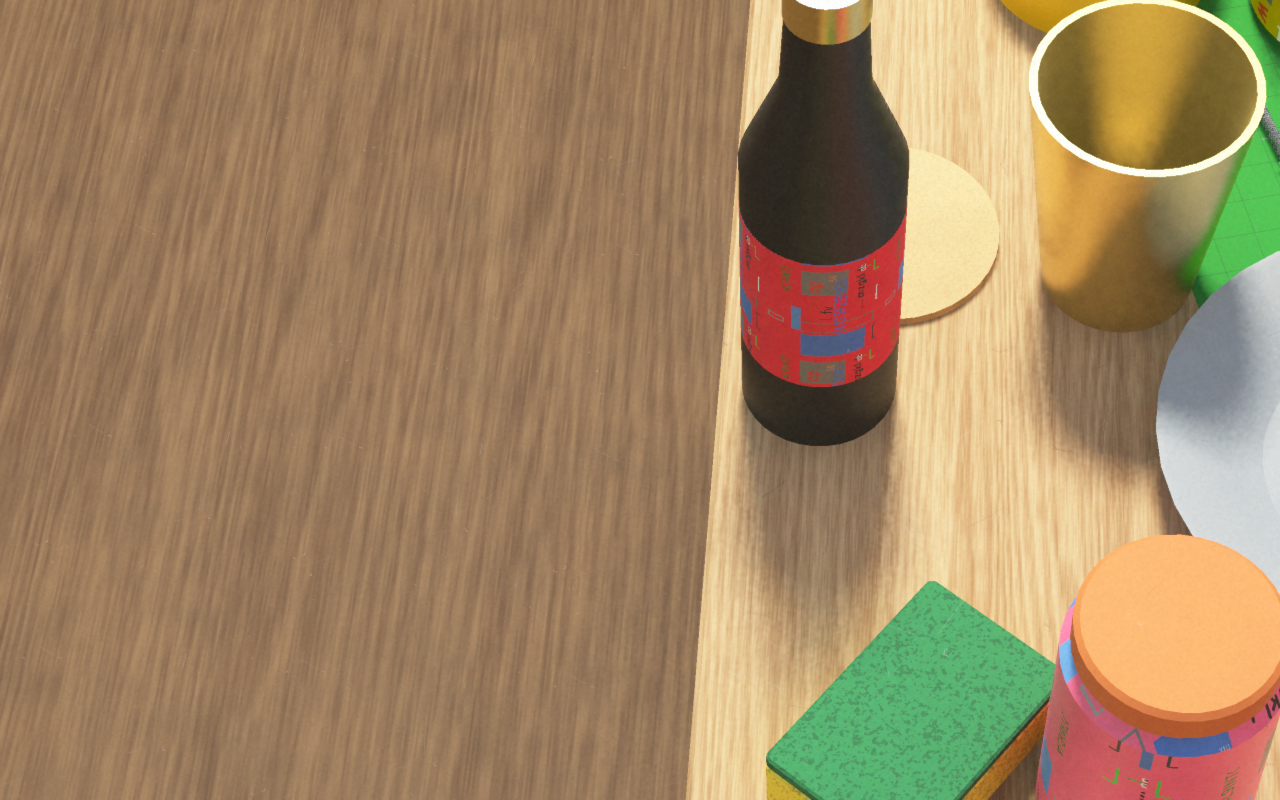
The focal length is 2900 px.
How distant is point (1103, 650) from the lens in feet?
2.99

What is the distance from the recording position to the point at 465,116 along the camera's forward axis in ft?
7.87

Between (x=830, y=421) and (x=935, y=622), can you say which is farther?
(x=830, y=421)

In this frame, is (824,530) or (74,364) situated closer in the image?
(824,530)

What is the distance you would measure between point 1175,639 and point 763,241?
21.0 centimetres

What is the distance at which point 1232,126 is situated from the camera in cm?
108.5

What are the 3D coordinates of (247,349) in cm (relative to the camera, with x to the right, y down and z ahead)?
(-30.8, -4.0, 227.4)

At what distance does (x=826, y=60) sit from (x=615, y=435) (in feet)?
4.19

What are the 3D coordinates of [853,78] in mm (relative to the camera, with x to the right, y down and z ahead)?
(71, -106, 959)

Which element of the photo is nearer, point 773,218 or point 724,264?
point 773,218

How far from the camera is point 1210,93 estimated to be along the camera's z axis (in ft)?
3.59

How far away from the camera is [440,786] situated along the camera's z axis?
2051 mm

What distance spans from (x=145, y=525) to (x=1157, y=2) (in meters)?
1.26

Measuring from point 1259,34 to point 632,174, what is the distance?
1.17 meters

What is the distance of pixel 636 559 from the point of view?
7.058ft

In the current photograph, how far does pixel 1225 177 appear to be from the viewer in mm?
1053

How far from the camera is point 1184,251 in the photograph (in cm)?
108.8
